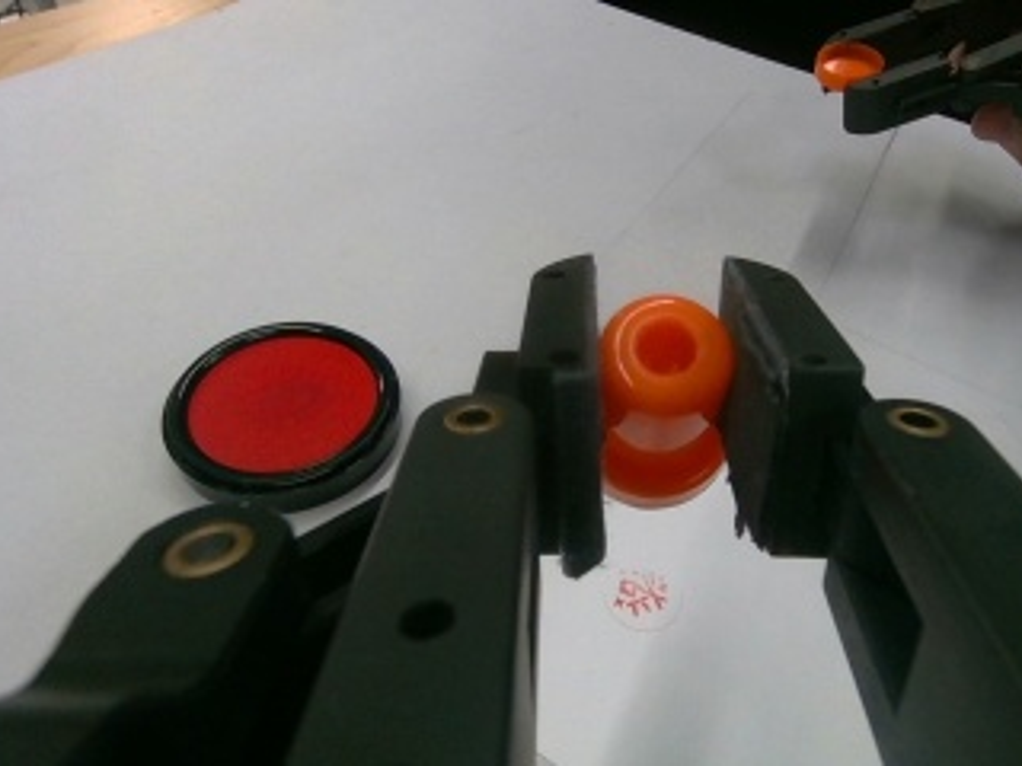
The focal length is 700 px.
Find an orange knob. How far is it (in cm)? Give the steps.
Position in the image: (662, 339)
Edge pixels: (667, 298), (667, 502)
Size in the image = 502 - 298 = 204 px
True size ≈ 3.0 cm
Distance from the camera = focal length × true size / size in the image = 700 × 3.0 / 204 = 10.3 cm
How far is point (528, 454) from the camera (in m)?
0.07
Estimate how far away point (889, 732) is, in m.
0.07
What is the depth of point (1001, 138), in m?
0.30
